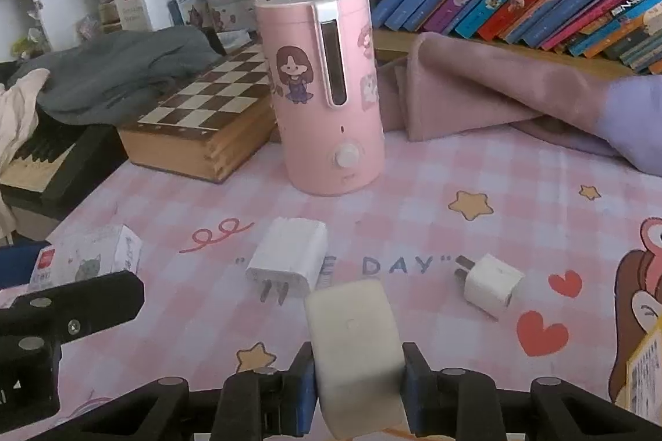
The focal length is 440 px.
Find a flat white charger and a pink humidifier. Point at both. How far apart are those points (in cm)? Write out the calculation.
Flat white charger: pixel (287, 255), depth ~ 28.1 cm
Pink humidifier: pixel (322, 89), depth ~ 28.8 cm
Offset in the image plane ~ 11.7 cm
Depth offset = 28.8 - 28.1 = 0.7 cm
Total distance = sqrt(offset in the image plane**2 + depth offset**2) = sqrt(11.7**2 + 0.7**2) = 11.7 cm
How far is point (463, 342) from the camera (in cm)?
25.1
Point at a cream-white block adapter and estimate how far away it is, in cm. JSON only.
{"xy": [357, 357], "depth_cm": 12.3}
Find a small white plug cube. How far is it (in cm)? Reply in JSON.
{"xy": [494, 284], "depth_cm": 24.8}
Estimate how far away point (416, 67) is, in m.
0.40
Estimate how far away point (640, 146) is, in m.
0.33
